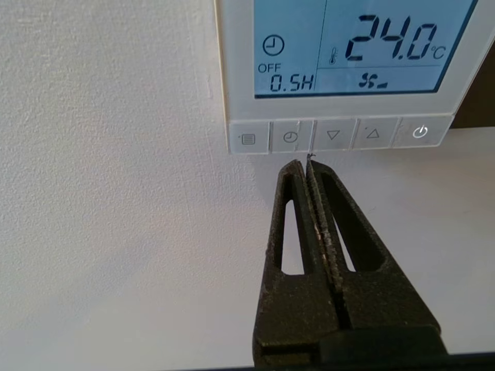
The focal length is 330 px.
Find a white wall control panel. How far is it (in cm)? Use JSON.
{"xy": [235, 77], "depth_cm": 10.3}
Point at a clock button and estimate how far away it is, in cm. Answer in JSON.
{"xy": [290, 136], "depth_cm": 11.5}
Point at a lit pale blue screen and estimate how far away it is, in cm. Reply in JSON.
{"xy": [353, 46], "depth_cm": 9.9}
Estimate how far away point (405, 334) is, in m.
0.065
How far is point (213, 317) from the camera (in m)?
0.261
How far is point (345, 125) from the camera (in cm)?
11.7
